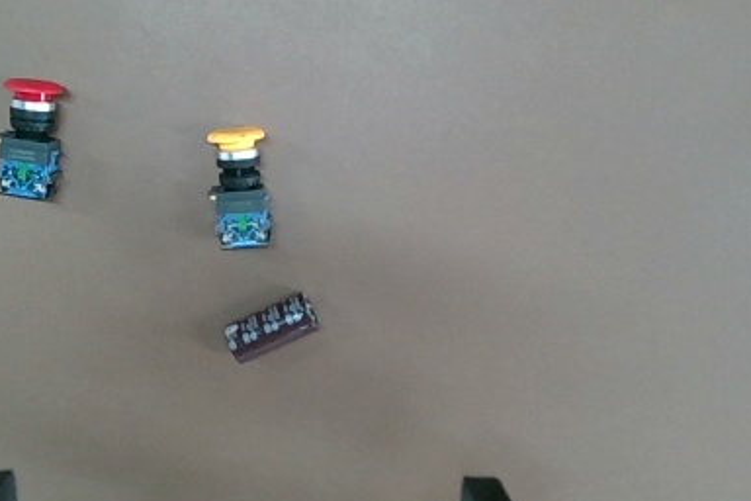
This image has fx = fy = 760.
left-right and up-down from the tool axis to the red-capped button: Left: 15.3cm; up: 10.5cm.
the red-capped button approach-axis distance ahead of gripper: 34.8cm.
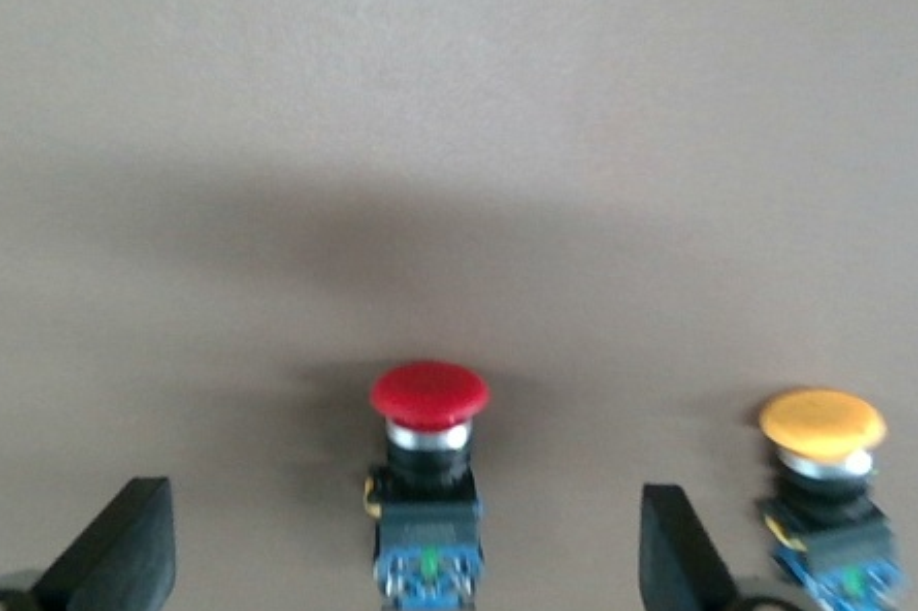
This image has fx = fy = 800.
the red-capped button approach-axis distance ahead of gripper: 10.0cm.
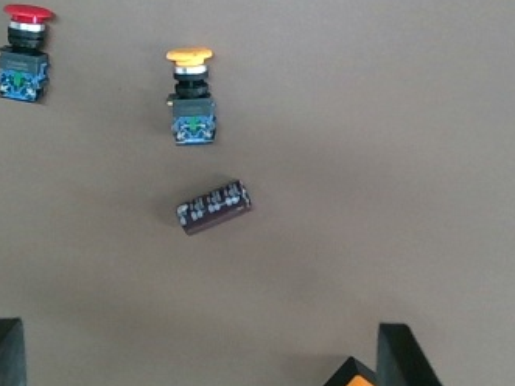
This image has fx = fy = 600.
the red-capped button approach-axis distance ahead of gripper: 34.1cm.
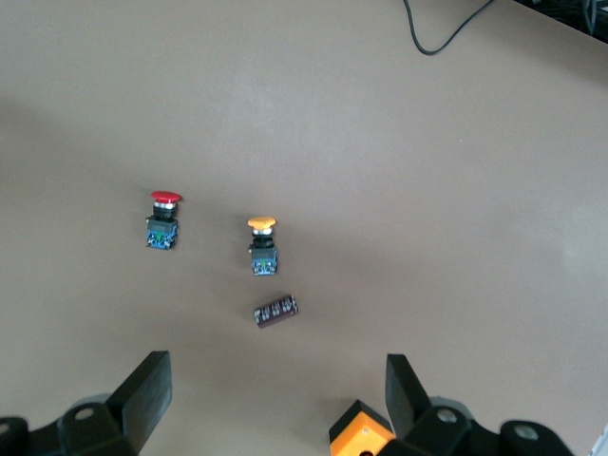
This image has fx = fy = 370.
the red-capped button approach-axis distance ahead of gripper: 35.1cm.
